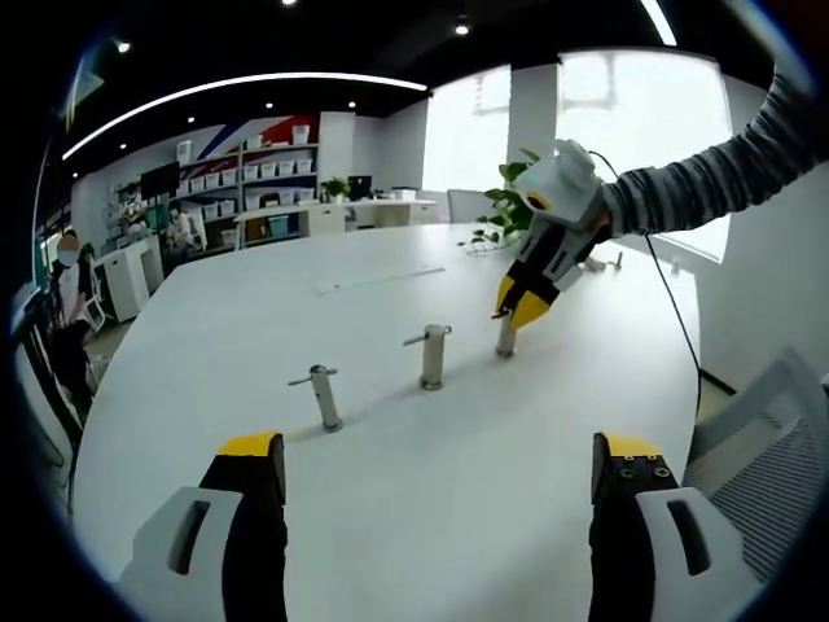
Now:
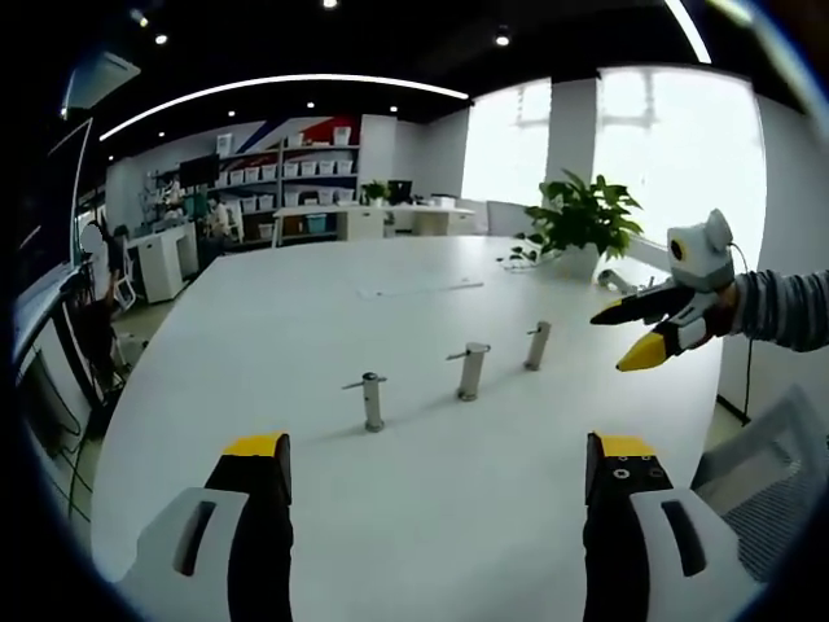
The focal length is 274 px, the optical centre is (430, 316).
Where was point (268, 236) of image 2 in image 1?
[231, 242]
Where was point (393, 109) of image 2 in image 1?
[351, 105]
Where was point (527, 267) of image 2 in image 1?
[490, 250]
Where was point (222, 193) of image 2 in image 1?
[183, 202]
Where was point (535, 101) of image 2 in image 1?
[494, 89]
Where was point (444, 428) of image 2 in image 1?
[409, 420]
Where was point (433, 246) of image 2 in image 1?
[393, 236]
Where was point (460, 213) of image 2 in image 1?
[421, 204]
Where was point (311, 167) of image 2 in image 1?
[271, 169]
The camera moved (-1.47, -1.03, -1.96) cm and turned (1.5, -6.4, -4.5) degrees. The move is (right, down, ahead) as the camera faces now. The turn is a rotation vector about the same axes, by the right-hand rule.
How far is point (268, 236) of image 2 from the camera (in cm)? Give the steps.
In image 1: (231, 242)
Lens distortion: too large to triangulate
Depth by eye ≈ 419.1 cm
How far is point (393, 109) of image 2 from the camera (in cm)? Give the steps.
In image 1: (351, 105)
Lens distortion: too large to triangulate
Depth by eye ≈ 451.8 cm
